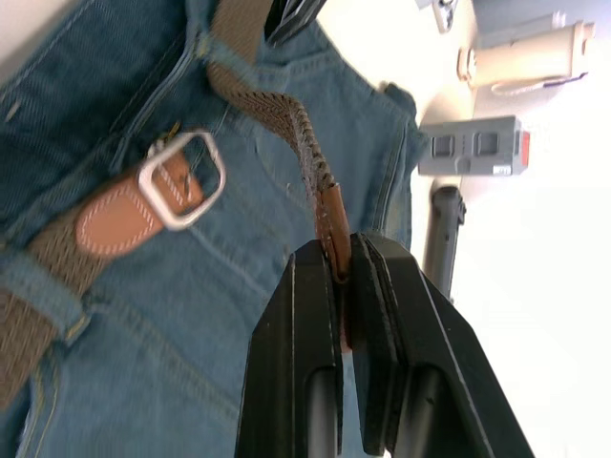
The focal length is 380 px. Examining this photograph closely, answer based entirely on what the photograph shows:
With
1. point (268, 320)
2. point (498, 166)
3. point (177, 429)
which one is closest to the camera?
point (268, 320)

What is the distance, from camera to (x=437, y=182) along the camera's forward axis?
24.19 inches

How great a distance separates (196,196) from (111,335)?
0.076m

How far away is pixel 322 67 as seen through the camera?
0.321 metres

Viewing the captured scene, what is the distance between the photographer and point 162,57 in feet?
0.595

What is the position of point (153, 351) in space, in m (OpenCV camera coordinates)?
(-0.078, 0.065, 0.190)

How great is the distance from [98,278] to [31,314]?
33mm

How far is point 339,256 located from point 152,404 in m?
0.167

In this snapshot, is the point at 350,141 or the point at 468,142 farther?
the point at 468,142

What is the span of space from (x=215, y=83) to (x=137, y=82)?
0.136 ft

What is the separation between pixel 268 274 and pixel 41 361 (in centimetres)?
13.2

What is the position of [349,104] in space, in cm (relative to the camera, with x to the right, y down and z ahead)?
(4.0, -11.3, 36.1)

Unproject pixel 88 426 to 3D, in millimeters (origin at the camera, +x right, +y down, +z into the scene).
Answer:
(-98, 91, 166)

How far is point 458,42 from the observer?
0.696 metres

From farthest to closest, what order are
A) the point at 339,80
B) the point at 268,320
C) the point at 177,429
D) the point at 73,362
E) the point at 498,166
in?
the point at 498,166
the point at 339,80
the point at 177,429
the point at 73,362
the point at 268,320

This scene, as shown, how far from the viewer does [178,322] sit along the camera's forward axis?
200 mm

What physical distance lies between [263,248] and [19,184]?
13.6 cm

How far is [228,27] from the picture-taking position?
20.2 cm

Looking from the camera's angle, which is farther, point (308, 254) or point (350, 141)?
point (350, 141)

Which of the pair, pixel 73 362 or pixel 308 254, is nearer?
pixel 308 254

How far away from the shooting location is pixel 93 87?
16.0 cm

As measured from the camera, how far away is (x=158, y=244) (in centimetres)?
18.9

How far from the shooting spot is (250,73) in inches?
8.45
